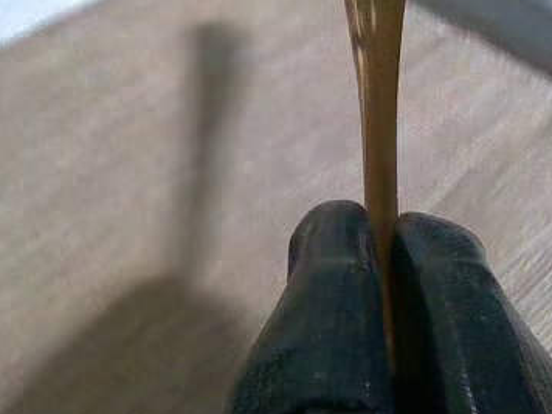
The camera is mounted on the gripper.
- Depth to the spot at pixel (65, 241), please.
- 15.9 cm or so.
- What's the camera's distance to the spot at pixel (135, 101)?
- 18.7 cm, roughly.
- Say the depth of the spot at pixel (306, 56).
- Somewhere near 19.4 cm.
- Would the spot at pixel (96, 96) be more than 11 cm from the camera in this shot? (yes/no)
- yes
